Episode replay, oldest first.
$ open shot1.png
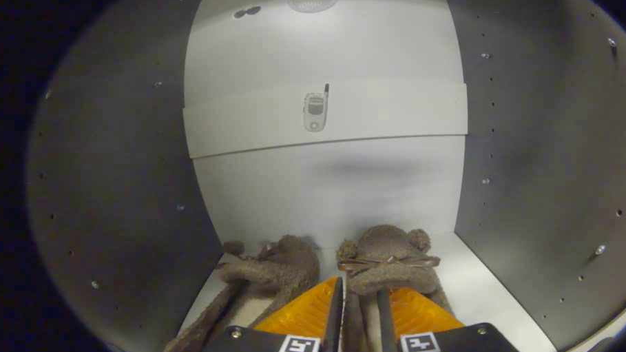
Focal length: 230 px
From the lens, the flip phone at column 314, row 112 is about 23.4 cm away.
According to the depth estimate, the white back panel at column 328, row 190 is 26.3 cm from the camera.
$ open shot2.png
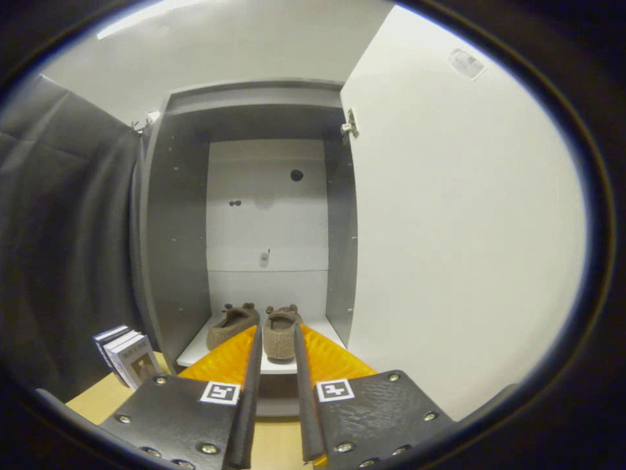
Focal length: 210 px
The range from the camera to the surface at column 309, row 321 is 56.5 cm.
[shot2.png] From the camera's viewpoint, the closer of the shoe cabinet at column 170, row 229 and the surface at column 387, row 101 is the surface at column 387, row 101.
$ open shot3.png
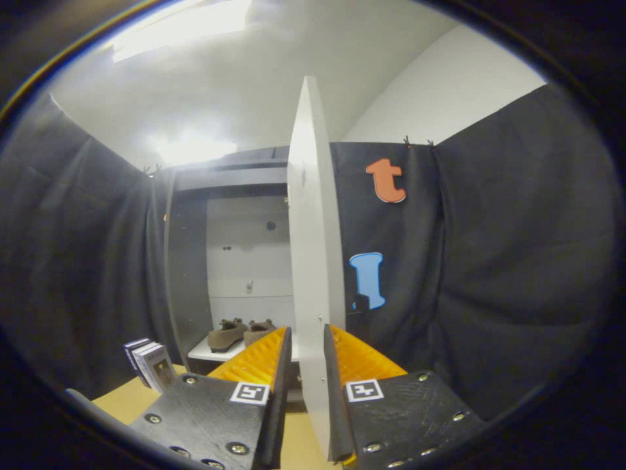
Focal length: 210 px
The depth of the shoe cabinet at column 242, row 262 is 78.8 cm.
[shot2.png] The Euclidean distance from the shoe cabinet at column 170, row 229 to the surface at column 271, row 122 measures 34.7 cm.
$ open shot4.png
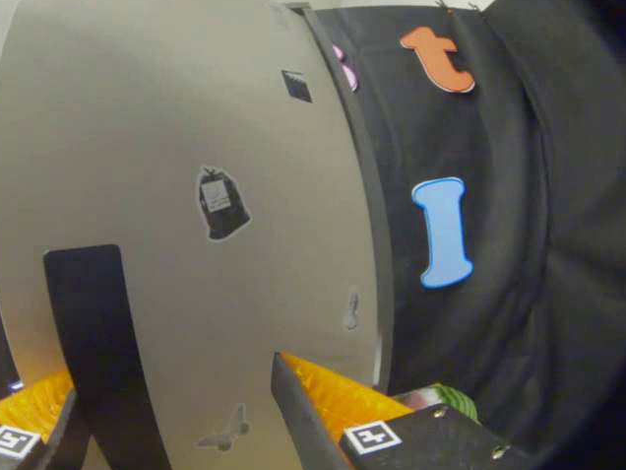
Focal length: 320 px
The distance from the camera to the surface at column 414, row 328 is 81.3 cm.
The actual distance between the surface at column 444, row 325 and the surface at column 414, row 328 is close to 8.8 cm.
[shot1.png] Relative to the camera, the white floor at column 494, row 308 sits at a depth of 12.8 cm.
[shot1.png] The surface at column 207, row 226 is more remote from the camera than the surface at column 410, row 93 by 6.4 cm.
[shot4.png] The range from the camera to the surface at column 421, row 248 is 80.1 cm.
